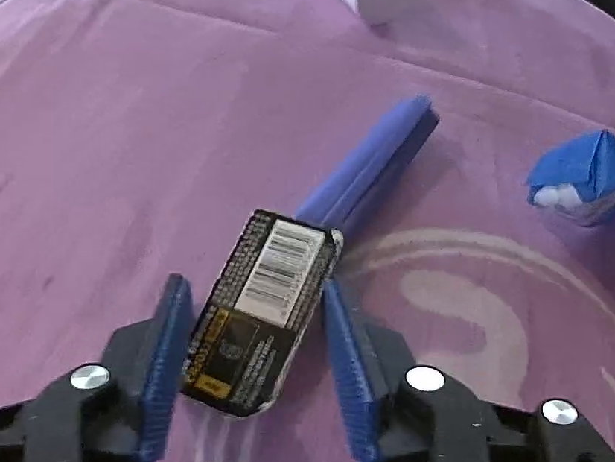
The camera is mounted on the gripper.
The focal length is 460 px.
If the image is revealed gradually from the bottom up, which of the blue flat stick-like wrapper or the barcode appears last? -> the blue flat stick-like wrapper
Which side of the photo, top or bottom, should a crop start from so that the blue flat stick-like wrapper disappears before the barcode? -> top
